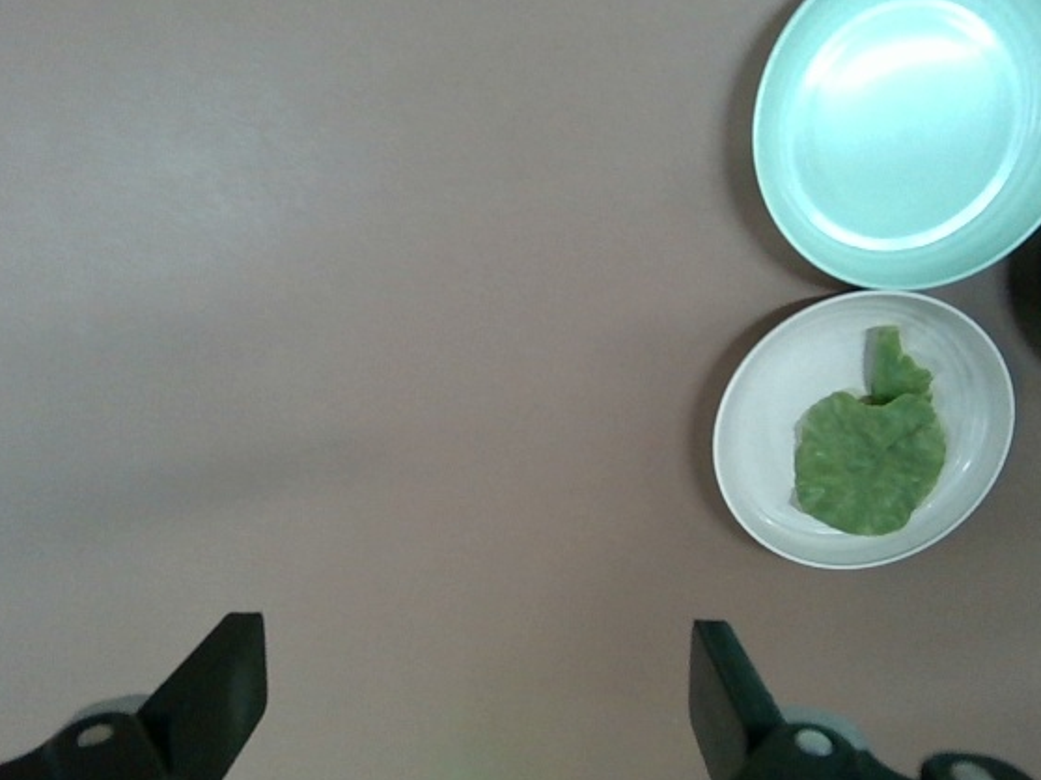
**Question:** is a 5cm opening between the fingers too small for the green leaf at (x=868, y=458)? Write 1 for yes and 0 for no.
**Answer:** 1

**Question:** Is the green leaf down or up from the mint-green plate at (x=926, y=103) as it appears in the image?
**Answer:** down

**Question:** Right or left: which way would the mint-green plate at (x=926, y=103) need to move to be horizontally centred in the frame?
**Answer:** left

